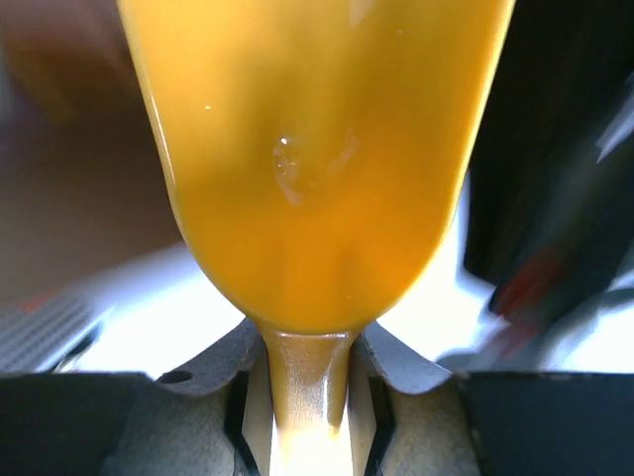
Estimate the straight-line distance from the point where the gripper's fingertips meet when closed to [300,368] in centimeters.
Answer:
4.9

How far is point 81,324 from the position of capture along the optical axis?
20.60 inches

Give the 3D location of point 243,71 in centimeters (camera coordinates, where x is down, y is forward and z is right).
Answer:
(-3.2, 7.4, -1.4)

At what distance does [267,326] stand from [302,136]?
1.87 inches

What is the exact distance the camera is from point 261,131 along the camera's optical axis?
81 mm

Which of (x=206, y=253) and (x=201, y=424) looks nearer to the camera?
(x=201, y=424)

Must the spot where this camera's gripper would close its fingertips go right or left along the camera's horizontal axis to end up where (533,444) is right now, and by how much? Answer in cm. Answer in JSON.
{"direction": "right", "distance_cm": 1.9}

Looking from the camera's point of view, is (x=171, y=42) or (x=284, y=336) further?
(x=284, y=336)

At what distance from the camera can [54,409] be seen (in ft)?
0.10

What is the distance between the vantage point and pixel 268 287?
0.314ft

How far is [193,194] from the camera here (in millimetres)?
89

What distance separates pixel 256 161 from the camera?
0.278 feet

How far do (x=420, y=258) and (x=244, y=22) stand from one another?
0.06 metres

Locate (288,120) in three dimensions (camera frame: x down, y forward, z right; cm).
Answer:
(-2.4, 7.9, -0.5)

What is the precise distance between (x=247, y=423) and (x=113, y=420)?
43mm

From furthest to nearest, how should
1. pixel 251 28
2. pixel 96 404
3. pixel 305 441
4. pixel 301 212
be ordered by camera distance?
pixel 305 441, pixel 301 212, pixel 251 28, pixel 96 404

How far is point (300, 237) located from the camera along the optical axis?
0.302 ft

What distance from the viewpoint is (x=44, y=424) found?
31mm

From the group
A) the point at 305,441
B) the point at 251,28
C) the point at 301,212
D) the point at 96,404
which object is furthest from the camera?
the point at 305,441

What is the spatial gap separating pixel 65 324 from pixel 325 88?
57.0 cm

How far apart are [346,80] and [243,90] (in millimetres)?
20

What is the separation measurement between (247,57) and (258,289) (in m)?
0.05

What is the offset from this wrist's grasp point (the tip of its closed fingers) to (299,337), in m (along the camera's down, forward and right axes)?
(0.004, -0.051, -0.002)

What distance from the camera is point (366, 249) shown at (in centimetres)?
9.3

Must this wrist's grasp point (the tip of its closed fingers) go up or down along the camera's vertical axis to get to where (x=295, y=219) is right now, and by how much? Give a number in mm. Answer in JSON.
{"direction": "up", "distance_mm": 25}

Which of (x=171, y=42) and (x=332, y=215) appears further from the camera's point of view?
(x=332, y=215)

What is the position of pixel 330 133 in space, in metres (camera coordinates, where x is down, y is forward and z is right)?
(-0.022, 0.081, 0.003)
